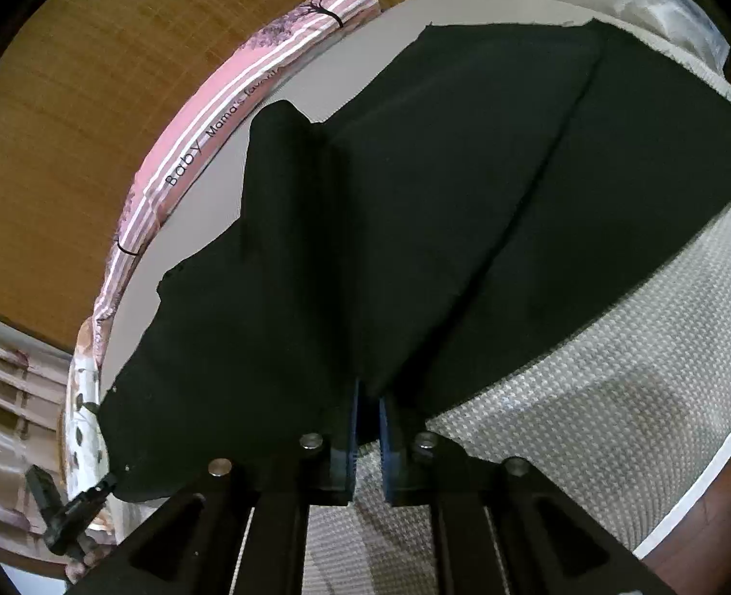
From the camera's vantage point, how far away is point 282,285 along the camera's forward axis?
147 mm

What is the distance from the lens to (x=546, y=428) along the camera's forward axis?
88 millimetres

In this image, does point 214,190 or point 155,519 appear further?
point 214,190

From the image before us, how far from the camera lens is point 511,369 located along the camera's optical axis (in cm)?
10.4

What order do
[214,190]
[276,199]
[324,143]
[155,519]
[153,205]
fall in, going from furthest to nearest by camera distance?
[153,205] → [214,190] → [324,143] → [276,199] → [155,519]

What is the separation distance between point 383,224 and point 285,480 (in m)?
0.124

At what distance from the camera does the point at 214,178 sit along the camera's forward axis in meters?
0.379

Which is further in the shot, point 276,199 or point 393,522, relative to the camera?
point 276,199

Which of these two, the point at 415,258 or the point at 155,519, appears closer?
the point at 155,519

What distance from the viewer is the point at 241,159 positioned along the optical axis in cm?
34.0

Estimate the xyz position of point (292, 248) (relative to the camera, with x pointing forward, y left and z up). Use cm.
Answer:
(14.8, 3.7, 2.5)

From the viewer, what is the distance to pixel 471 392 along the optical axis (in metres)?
0.109

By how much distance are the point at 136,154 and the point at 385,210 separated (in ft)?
2.326

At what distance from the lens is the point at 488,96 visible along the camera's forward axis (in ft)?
0.456

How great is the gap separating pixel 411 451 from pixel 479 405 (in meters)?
0.044

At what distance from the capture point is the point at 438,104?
0.507ft

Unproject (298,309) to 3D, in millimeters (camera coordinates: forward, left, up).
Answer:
(143, 33, -6)

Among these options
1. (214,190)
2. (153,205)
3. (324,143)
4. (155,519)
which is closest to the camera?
(155,519)

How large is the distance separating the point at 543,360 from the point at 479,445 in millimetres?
41

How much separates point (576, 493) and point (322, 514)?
0.120m

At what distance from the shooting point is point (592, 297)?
0.308ft

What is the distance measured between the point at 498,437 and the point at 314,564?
12.1 centimetres

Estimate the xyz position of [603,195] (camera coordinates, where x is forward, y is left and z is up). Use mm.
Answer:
(99, -110, 49)
